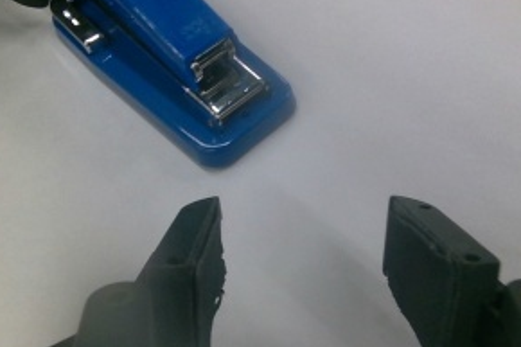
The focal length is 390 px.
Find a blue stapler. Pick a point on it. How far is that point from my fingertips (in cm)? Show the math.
Where the fingertips would meet: pixel (299, 225), depth ≈ 11.2 cm
Blue stapler: pixel (146, 35), depth ≈ 15.4 cm
Forward = object depth − fingertip depth = 15.4 − 11.2 = 4.2 cm
Right of the fingertips ≈ -5.7 cm
Down from the fingertips ≈ -7.3 cm
Total distance = √(forward² + right² + down²) = √(4.2² + (-5.7)² + (-7.3)²) = 10.2 cm
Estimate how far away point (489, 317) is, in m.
0.070
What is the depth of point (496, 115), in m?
0.157
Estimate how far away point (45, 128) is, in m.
0.174
